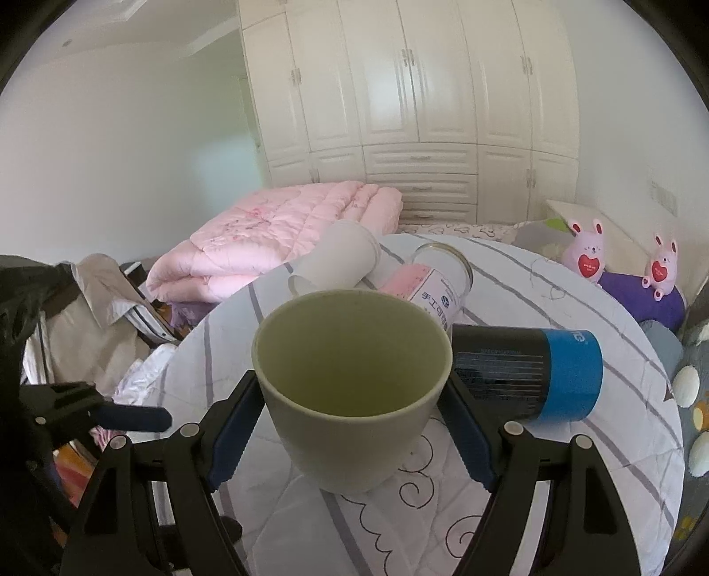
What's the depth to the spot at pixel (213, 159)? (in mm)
2465 mm
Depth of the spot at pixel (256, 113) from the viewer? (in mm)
1675 mm
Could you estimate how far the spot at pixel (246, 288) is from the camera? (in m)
0.357 m
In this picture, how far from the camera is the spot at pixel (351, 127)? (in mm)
1622 mm
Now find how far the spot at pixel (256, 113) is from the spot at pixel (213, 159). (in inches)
44.0 in
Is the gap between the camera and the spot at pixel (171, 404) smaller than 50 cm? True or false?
true
